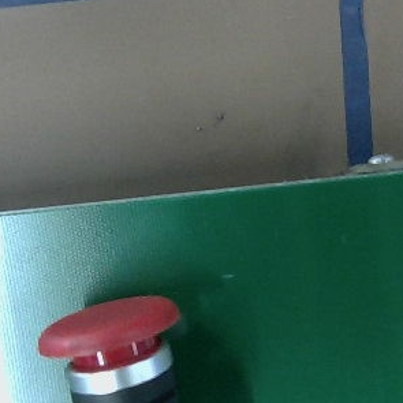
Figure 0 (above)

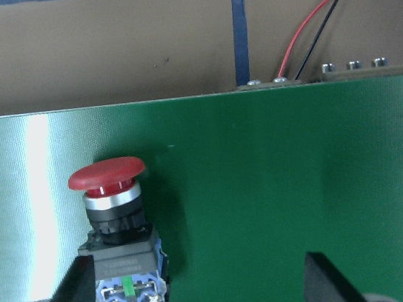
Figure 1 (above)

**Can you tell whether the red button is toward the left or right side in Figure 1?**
left

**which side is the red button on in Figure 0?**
left

